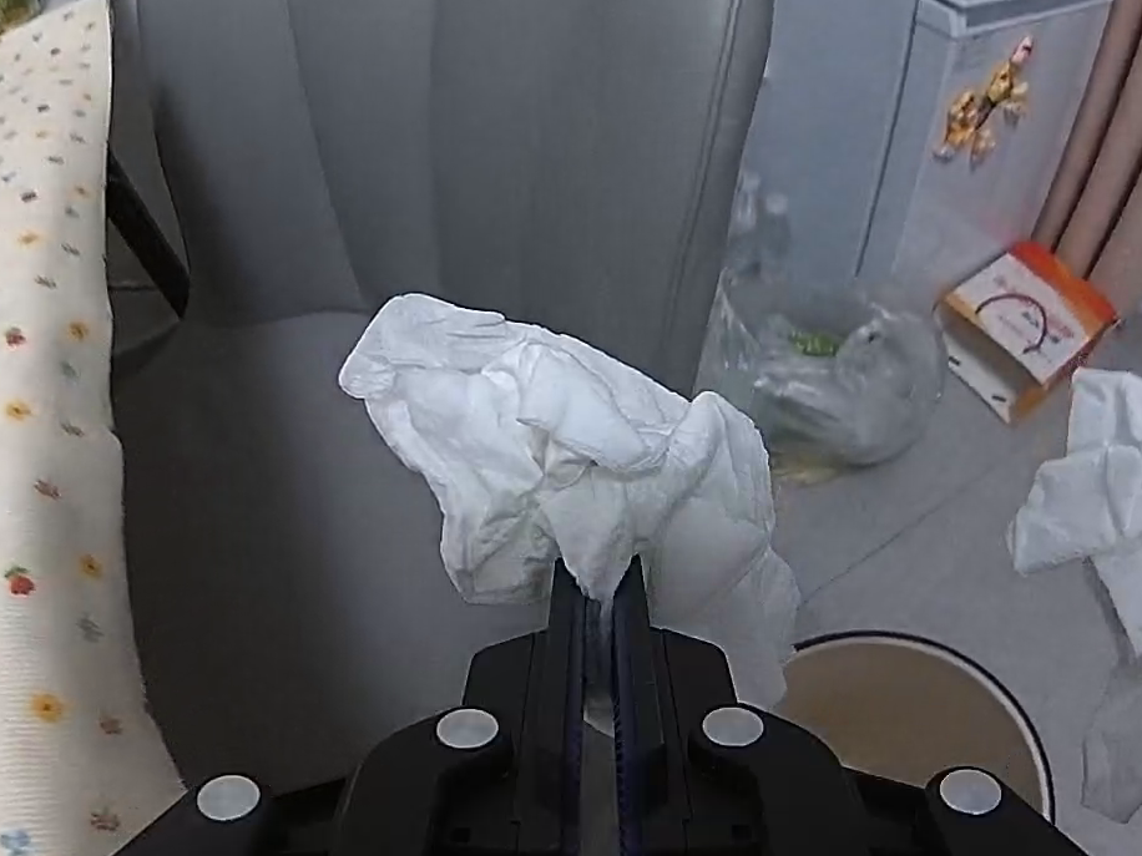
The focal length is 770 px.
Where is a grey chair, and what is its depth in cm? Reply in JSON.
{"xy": [466, 1], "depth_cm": 39.4}
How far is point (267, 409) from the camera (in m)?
0.535
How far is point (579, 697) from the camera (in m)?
0.089
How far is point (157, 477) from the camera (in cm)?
49.6
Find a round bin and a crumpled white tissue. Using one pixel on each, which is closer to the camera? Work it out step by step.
Round bin: pixel (915, 699), depth ≈ 46.6 cm
Crumpled white tissue: pixel (579, 462), depth ≈ 11.6 cm
Compare the depths: 11.6 < 46.6
Closer to the camera: crumpled white tissue
